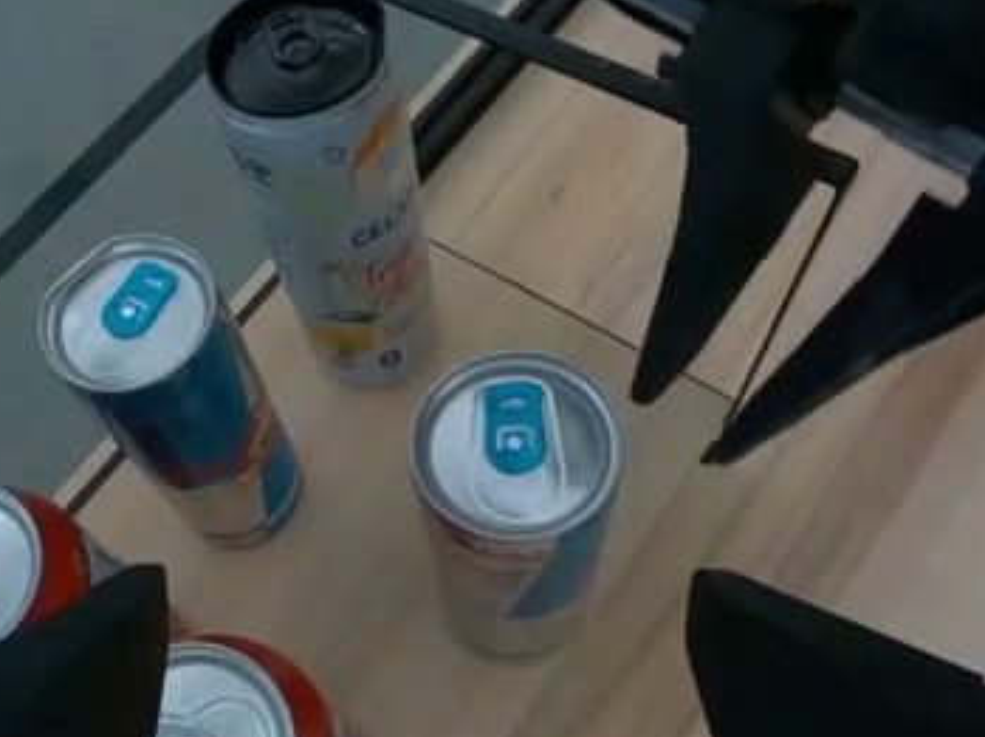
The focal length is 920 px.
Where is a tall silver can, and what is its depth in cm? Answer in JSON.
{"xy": [300, 83], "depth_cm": 25.9}
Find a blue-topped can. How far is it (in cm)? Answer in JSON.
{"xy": [145, 348], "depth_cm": 25.2}
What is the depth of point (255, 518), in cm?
34.3
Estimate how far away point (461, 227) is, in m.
0.477
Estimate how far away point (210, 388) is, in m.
0.266
